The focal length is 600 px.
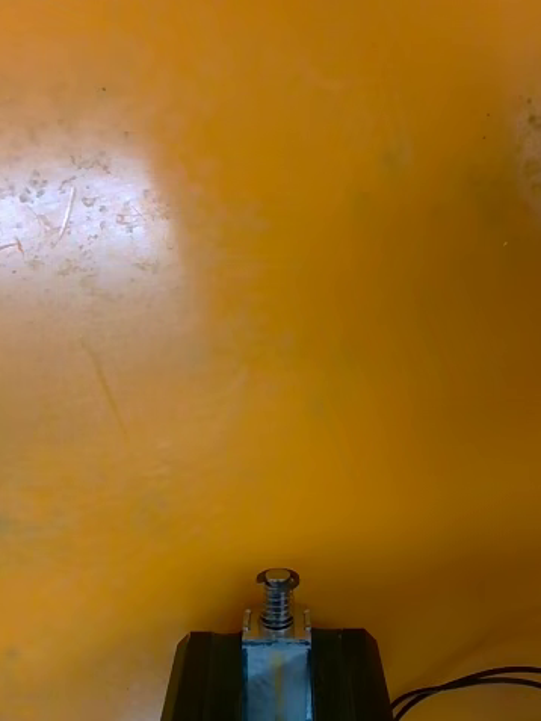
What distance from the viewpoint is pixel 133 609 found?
0.10 meters

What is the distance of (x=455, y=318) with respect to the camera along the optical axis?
0.312 ft

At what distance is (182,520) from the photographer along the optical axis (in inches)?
3.96

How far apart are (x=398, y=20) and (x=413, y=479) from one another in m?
0.07

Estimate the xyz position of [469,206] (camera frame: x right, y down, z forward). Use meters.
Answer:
(0.031, -0.024, 0.092)

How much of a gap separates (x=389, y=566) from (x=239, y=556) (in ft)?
0.09

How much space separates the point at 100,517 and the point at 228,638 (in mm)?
29

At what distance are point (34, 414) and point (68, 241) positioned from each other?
1.14 inches

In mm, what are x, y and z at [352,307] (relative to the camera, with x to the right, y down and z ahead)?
(13, -8, 95)

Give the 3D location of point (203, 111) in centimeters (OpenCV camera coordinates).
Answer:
(-1.0, -3.8, 9.1)

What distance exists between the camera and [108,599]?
10.3cm

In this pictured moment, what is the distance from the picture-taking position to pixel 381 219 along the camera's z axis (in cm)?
9.3

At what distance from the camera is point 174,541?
10.1 centimetres

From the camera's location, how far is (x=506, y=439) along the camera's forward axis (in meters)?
0.10

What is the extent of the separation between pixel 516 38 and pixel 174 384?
75mm

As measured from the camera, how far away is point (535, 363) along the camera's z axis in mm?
96

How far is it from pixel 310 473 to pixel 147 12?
0.248 feet

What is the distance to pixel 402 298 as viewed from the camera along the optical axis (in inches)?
3.73
